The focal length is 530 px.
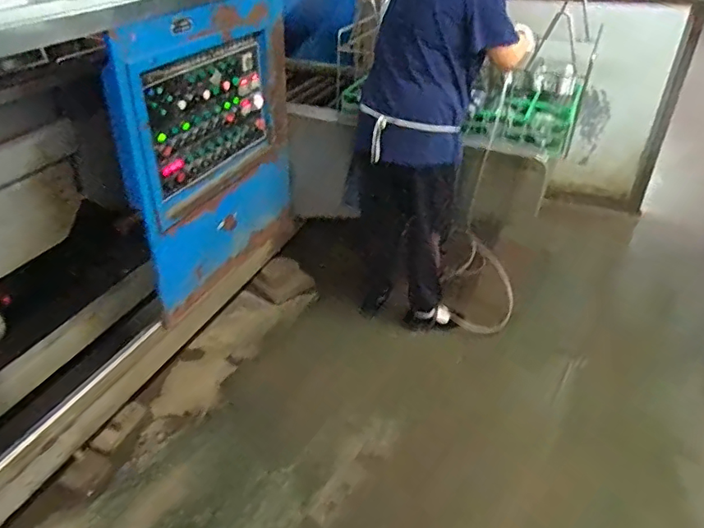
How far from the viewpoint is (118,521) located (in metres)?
1.475

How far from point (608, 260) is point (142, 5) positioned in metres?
2.395

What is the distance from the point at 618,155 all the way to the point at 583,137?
17.7 cm

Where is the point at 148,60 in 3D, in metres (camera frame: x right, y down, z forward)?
(-0.504, -0.502, 1.231)

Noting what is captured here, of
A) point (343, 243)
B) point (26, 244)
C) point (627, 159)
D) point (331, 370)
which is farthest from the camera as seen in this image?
point (627, 159)

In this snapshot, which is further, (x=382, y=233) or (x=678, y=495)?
(x=382, y=233)

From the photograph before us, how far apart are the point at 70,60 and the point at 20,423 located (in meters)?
1.155

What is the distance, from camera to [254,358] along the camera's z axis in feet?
6.500

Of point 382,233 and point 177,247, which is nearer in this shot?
point 177,247

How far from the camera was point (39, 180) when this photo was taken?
144.3 cm

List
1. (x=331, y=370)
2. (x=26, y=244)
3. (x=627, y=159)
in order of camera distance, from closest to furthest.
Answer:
1. (x=26, y=244)
2. (x=331, y=370)
3. (x=627, y=159)

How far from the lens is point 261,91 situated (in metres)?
1.705

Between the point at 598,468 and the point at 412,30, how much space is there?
137.0cm

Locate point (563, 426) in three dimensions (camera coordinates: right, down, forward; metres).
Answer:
(0.651, 0.500, 1.744)

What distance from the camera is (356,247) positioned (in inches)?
81.94

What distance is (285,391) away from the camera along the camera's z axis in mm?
1858

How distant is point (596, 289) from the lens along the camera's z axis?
8.962ft

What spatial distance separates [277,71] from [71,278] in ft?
3.256

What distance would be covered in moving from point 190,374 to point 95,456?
1.327 feet

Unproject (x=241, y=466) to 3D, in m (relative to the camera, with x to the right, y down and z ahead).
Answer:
(-0.334, 0.606, 1.603)

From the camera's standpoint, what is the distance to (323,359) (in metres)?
1.945

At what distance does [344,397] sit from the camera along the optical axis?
1836 mm

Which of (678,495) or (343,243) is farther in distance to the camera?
(343,243)
